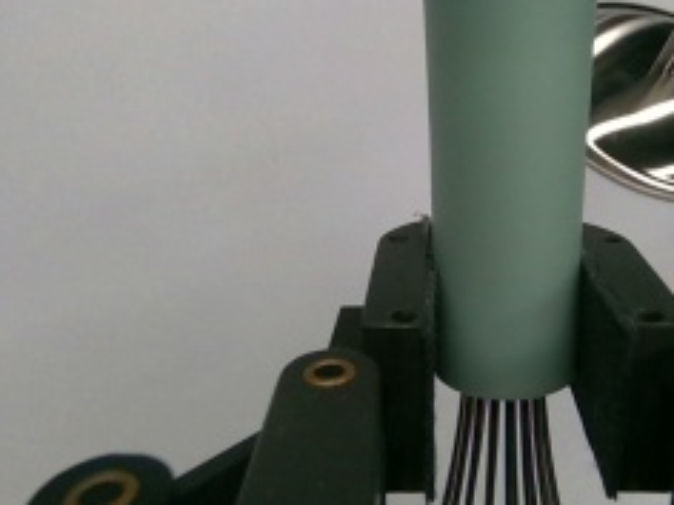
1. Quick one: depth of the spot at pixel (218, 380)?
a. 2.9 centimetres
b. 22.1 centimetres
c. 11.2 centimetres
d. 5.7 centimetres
b
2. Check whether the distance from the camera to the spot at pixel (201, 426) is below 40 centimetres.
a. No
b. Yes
b
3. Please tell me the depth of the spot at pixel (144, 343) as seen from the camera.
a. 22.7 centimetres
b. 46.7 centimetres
a
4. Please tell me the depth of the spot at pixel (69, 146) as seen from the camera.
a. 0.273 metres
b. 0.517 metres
a
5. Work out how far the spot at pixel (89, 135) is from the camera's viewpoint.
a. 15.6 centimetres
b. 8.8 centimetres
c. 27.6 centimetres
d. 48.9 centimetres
c
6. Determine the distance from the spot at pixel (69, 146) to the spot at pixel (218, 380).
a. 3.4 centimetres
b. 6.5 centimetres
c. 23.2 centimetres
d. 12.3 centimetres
d
